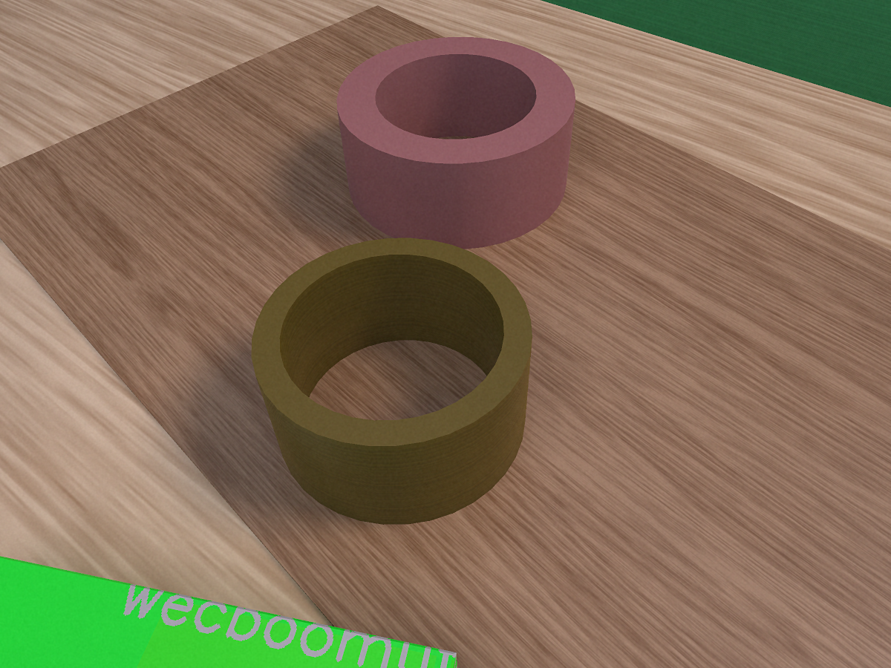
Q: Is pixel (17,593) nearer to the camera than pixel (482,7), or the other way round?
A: pixel (17,593)
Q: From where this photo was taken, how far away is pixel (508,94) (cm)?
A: roughly 38.9 centimeters
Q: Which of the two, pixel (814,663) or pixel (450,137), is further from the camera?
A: pixel (450,137)
